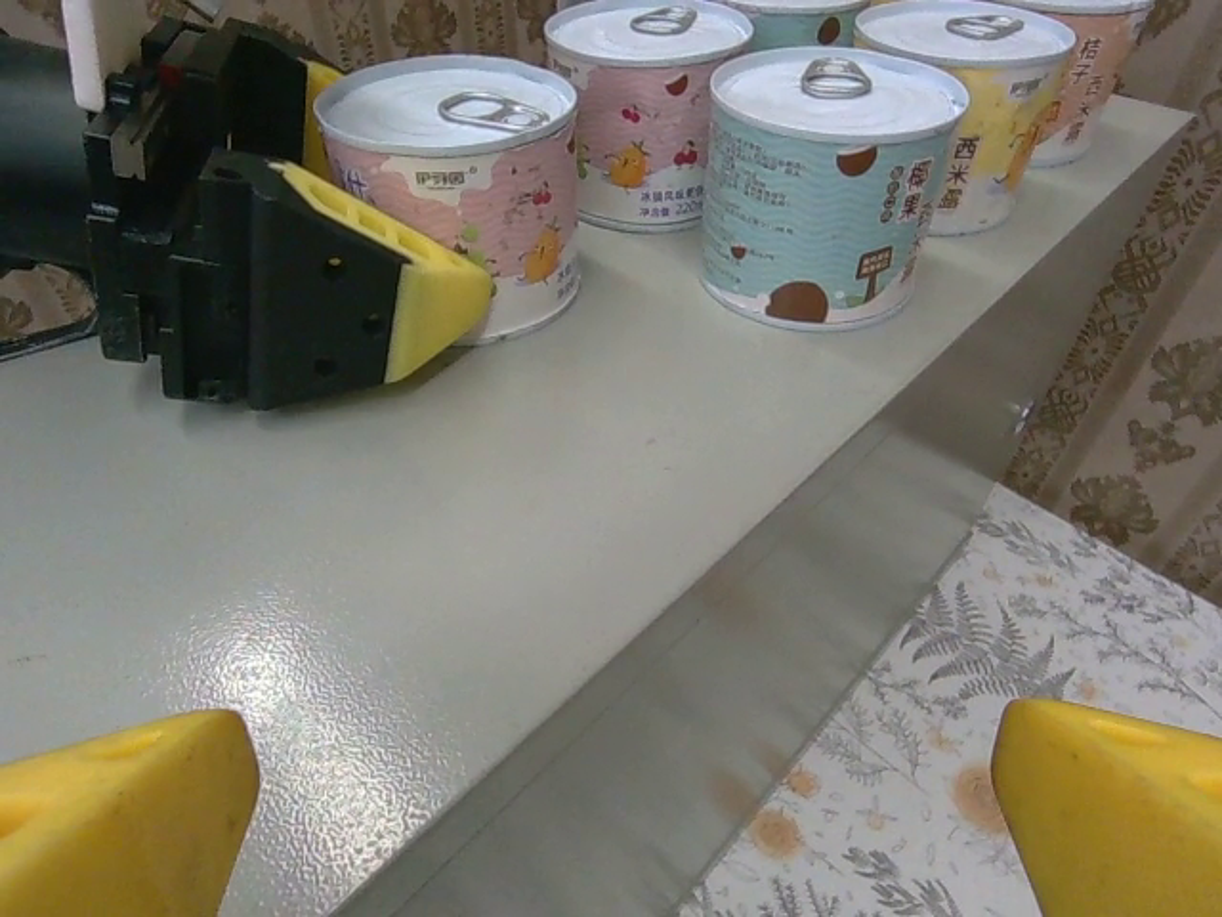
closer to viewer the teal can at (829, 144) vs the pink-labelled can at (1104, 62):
teal can
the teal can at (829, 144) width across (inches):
2.7
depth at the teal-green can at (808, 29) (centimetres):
28.9
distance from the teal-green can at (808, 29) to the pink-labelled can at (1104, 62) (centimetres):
12.3
